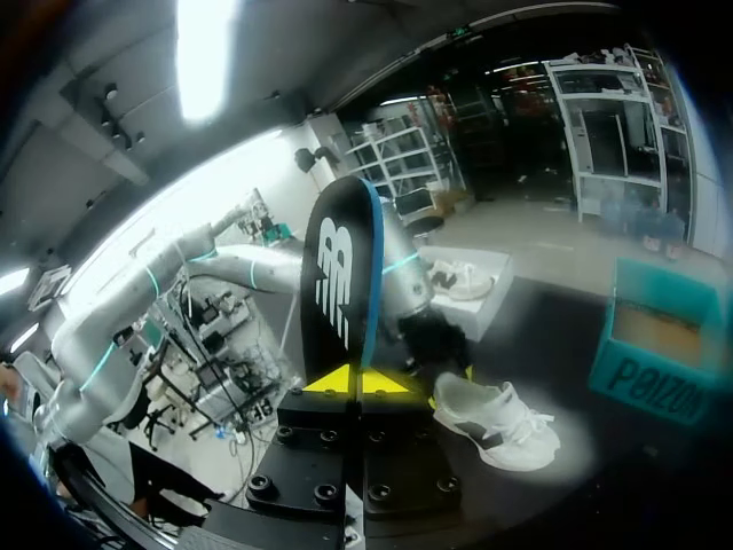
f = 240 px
<question>How far back from the lens is the spot at pixel <324, 103>? Answer in feet. Round it. Answer in JSON.</question>
<answer>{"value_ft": 14}</answer>
<question>quick q: the spot at pixel <530, 385> under 2 ft from the cam? Answer in JSON.</question>
<answer>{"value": true}</answer>
<question>How far is the spot at pixel <346, 124> from me, looking through this camera? Answer in feet. Round it. Answer in JSON.</question>
<answer>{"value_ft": 15}</answer>
<question>distance camera the spot at pixel <234, 431>
Answer in feet. Round it. Answer in JSON.</question>
<answer>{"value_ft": 5}</answer>
<question>What's the distance to the spot at pixel <263, 332> from the camera position? Answer in feet. Round it. Answer in JSON.</question>
<answer>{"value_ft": 9}</answer>
